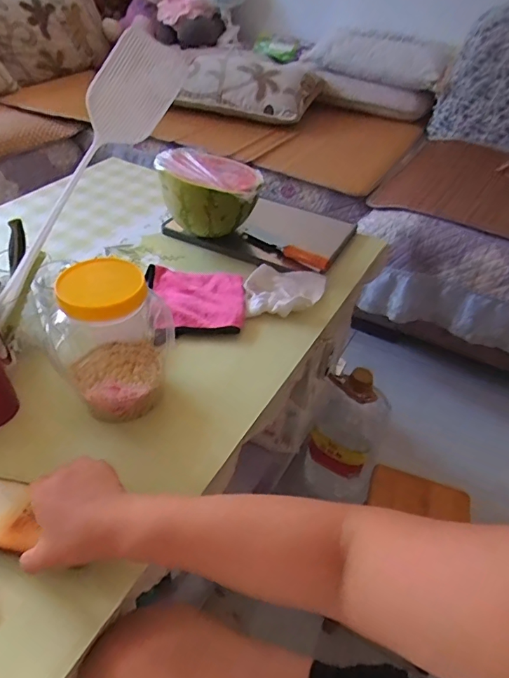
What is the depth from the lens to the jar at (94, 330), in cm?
58.4
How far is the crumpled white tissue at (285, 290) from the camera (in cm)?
81.7
